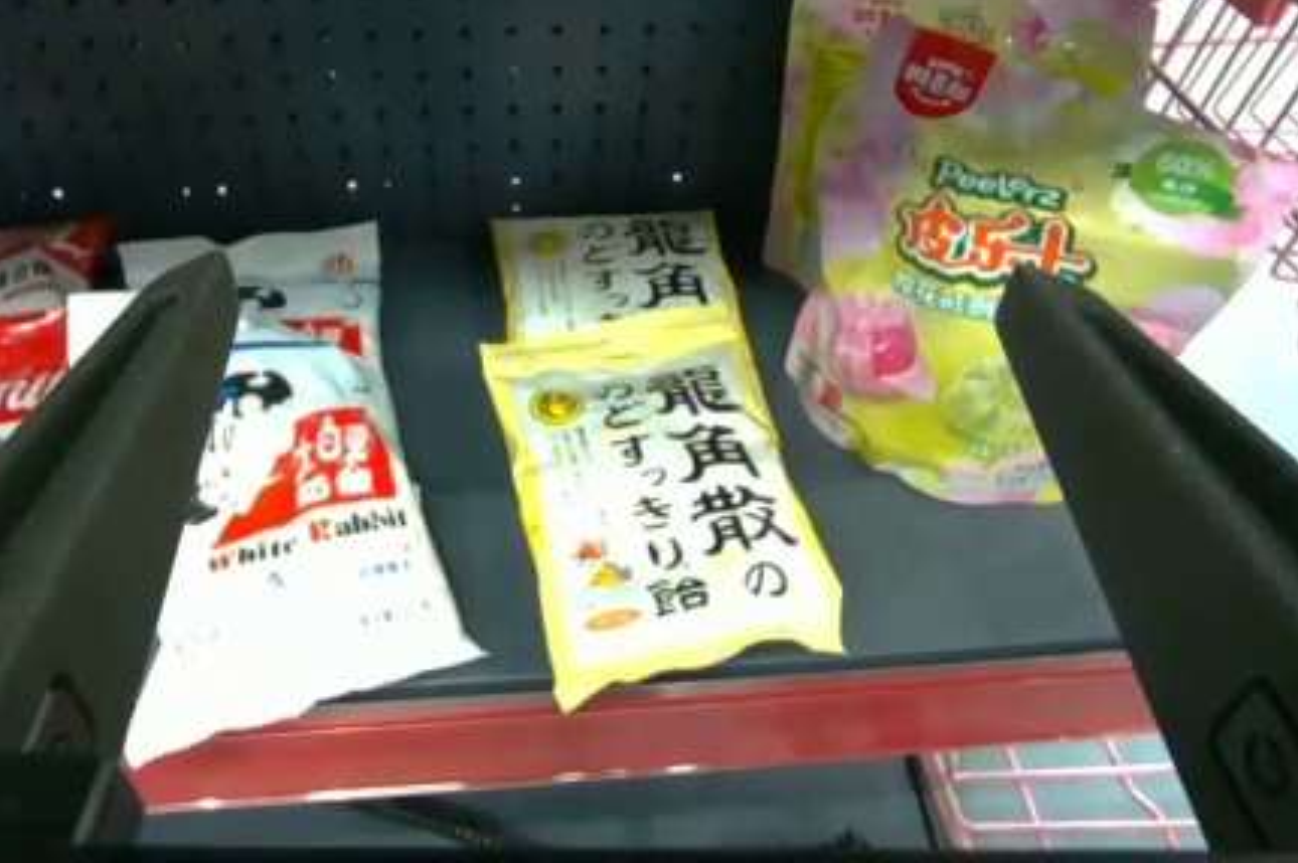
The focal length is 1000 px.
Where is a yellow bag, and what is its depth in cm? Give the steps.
Pixel: (683, 565)
Opposite edges: (525, 528), (782, 472)
Size in the image = √((782 - 525)² + (528 - 472)²) = 263 px
Real size ≈ 10.3 cm
Distance from the camera = focal length · real size / size in the image = 1000 · 10.3 / 263 = 39.2 cm
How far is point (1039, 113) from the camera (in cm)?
34.4
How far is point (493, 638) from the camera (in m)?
0.357
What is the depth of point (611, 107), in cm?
46.5
